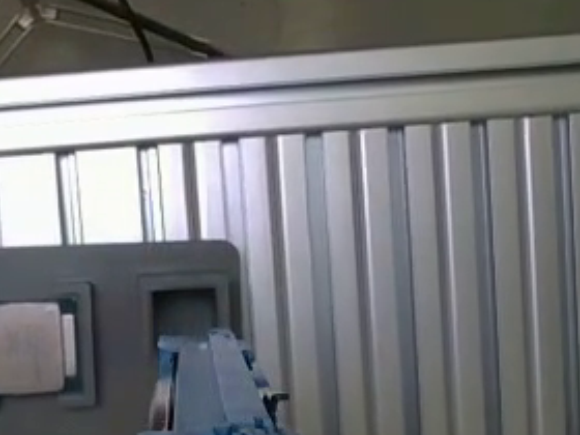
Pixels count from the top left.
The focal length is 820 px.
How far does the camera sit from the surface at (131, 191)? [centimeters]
39 centimeters.
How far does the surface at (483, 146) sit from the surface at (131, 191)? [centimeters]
17 centimeters.
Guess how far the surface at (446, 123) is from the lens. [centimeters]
42 centimeters.
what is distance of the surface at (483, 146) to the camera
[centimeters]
42 centimeters.
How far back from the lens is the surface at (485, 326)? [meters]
0.42 meters.
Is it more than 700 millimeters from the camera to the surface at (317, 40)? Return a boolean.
True
